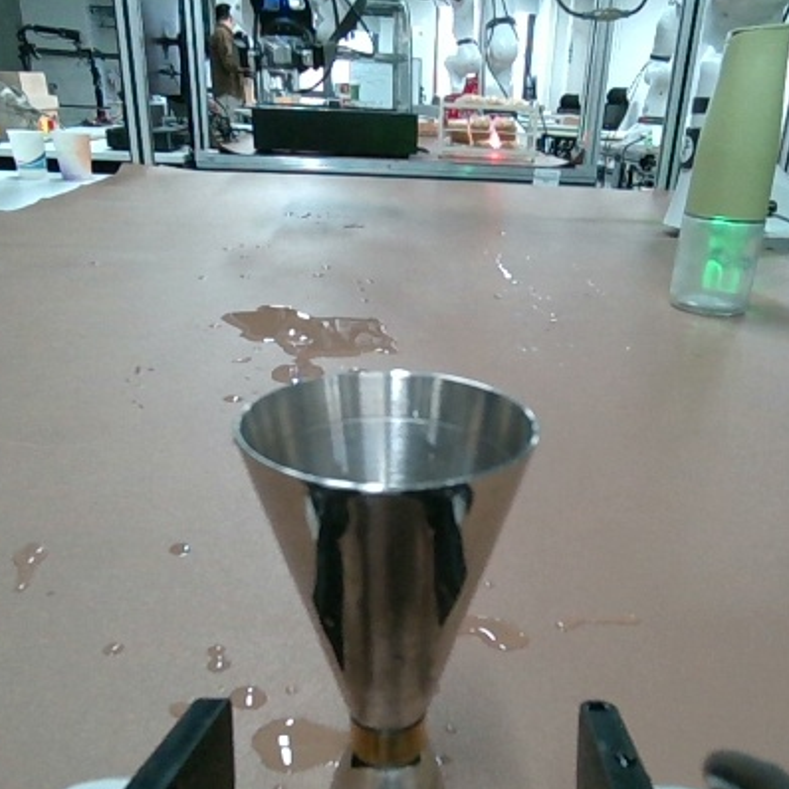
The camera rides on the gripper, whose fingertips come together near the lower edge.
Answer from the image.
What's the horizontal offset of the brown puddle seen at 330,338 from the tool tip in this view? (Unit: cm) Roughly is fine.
Left by 8cm
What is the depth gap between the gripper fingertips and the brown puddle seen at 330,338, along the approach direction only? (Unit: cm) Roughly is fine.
42cm
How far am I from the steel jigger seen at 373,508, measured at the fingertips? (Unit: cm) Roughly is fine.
8cm
